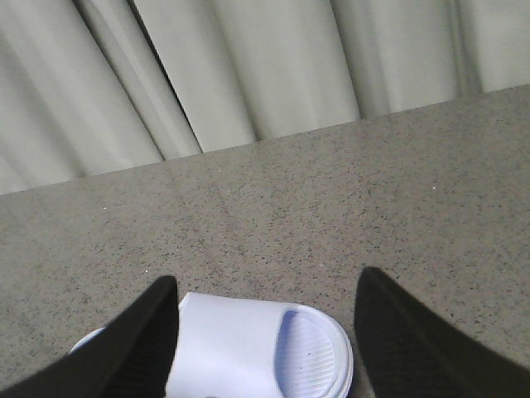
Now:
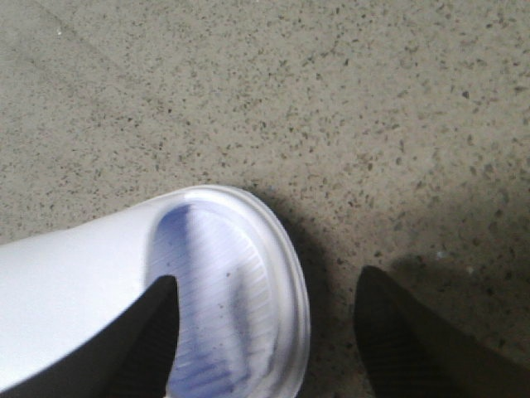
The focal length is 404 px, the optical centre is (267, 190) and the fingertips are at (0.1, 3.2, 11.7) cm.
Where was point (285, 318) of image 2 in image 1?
[340, 375]
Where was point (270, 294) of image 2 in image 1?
[333, 365]
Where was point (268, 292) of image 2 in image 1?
[333, 364]
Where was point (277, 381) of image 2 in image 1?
out of view
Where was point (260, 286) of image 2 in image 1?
[328, 361]
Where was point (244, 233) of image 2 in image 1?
[326, 334]
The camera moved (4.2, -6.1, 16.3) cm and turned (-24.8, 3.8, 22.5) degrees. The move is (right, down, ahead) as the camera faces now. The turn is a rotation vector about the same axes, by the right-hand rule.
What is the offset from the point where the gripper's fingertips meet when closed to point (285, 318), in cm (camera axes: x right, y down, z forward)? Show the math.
In image 1: (340, 375)
Lens distortion: small
Without the rotation = (340, 375) rotated by (24.8, -3.8, -22.5) degrees = (335, 159)
Disparity in y = 159 - 318 = -159 px
Pixels from centre = 159 - 190 = -31 px
Depth = (focal length · move down - pixels from centre · move ahead) / disparity = (404 · (-6.1) - (-31) · 16.3) / (-159) = (-2464.4 - (-505.3)) / (-159) = -1959.1 / (-159) = 12.3 cm
Right of the camera = (x - centre x) · depth / focal length = (285 - 267) · 12.3 / 404 = 0.5 cm
Down from the camera = (y - centre y) · depth / focal length = (318 - 190) · 12.3 / 404 = 3.9 cm
Offset = (right, down, depth) - fingertips = (0.5, 3.9, 12.3) - (0.1, 3.2, 11.7) = (0.4, 0.7, 0.6) cm
Between the fingers? yes
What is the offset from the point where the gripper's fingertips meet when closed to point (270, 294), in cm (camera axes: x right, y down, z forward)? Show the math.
In image 1: (333, 365)
Lens distortion: small
Without the rotation = (333, 365) rotated by (24.8, -3.8, -22.5) degrees = (327, 154)
Disparity in y = 154 - 294 = -140 px
Pixels from centre = 154 - 190 = -36 px
Depth = (focal length · move down - pixels from centre · move ahead) / disparity = (404 · (-6.1) - (-36) · 16.3) / (-140) = (-2464.4 - (-586.8)) / (-140) = -1877.6 / (-140) = 13.4 cm
Right of the camera = (x - centre x) · depth / focal length = (270 - 267) · 13.4 / 404 = 0.1 cm
Down from the camera = (y - centre y) · depth / focal length = (294 - 190) · 13.4 / 404 = 3.4 cm
Offset = (right, down, depth) - fingertips = (0.1, 3.4, 13.4) - (0.1, 3.2, 11.7) = (0.0, 0.2, 1.7) cm
Between the fingers? maybe
